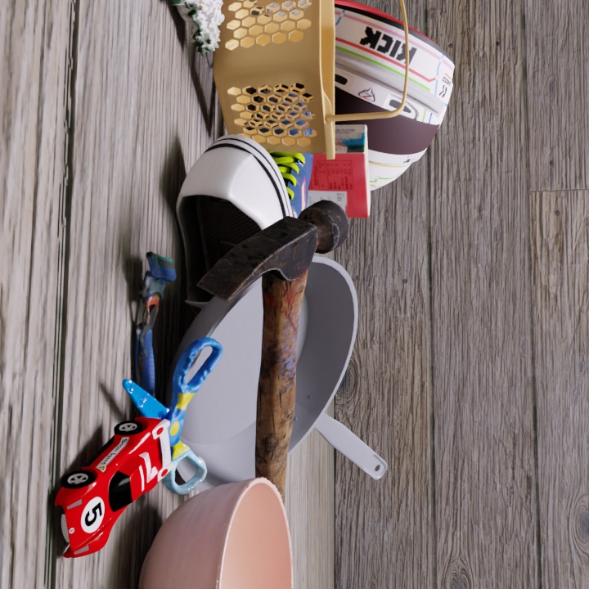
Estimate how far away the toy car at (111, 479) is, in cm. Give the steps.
Edges: (167, 419), (63, 538)
Physical span ~ 8.4 cm
Span in pixels = sqrt((167 - 63)**2 + (538 - 419)**2) = 158 px
Focal length ~ 750 px
Depth = focal length * physical span / span in pixels = 750 * 8.4 / 158 = 39.9 cm
